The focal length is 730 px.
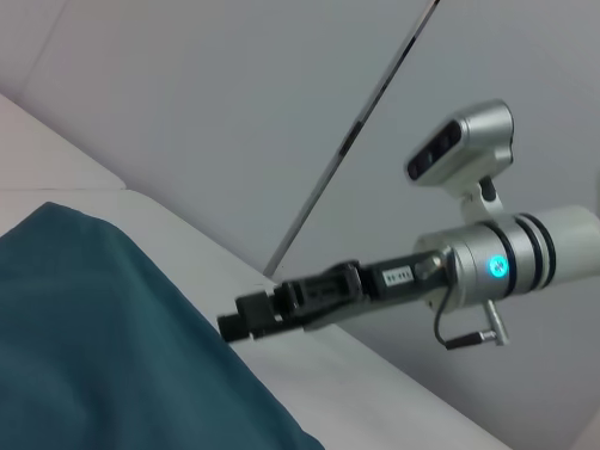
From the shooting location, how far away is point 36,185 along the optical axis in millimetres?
680

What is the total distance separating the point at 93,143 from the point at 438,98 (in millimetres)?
410

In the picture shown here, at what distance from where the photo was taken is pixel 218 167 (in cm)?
83.7

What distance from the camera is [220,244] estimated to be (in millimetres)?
843

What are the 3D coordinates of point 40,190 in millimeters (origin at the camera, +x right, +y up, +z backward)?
(-241, 32, -676)

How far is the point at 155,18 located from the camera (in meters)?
0.839

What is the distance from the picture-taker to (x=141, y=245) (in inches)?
27.30

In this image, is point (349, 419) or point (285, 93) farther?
point (285, 93)

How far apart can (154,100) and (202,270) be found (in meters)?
0.240

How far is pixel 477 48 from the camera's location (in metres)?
0.742

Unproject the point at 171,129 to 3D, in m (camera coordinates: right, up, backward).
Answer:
(-0.150, 0.112, -0.848)

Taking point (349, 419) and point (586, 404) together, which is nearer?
point (349, 419)

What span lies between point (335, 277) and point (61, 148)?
480mm

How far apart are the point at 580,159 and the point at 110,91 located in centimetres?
52.8

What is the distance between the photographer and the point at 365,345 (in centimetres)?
80.8

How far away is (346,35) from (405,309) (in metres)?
0.304

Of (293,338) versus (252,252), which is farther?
(252,252)

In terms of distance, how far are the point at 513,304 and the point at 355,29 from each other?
0.334 m

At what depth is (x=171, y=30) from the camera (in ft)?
2.739

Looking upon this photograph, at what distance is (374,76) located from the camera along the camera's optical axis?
30.56 inches

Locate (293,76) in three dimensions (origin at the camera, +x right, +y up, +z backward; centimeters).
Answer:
(-0.7, 16.4, -80.1)
